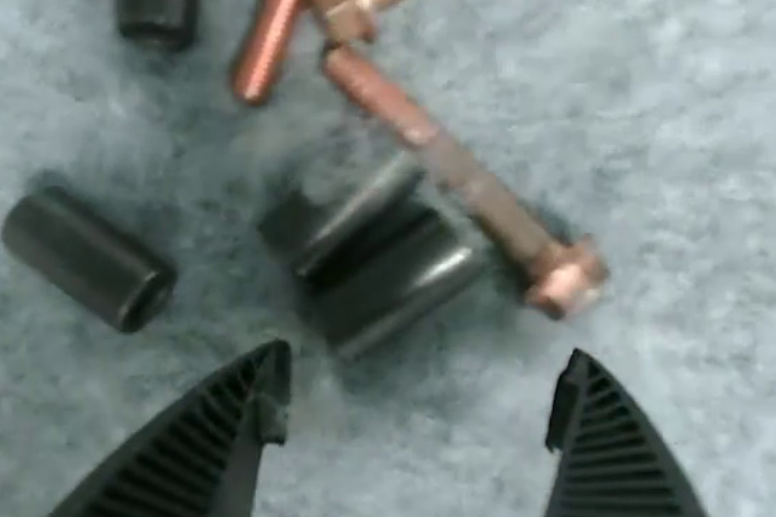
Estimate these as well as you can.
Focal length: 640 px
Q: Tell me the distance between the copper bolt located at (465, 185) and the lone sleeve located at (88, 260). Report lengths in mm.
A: 82
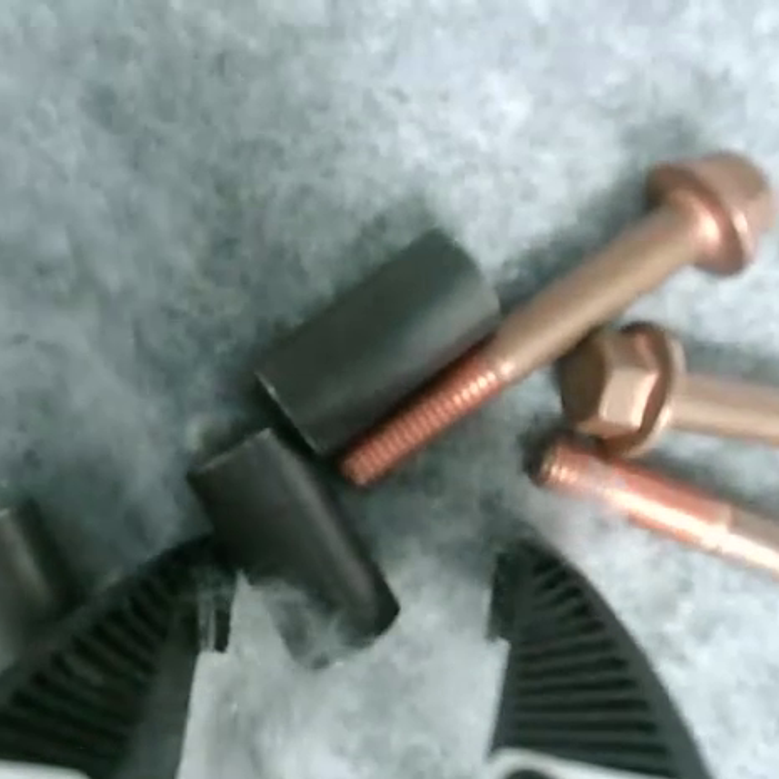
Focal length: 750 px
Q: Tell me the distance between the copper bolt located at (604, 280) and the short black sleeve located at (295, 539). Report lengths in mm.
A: 64
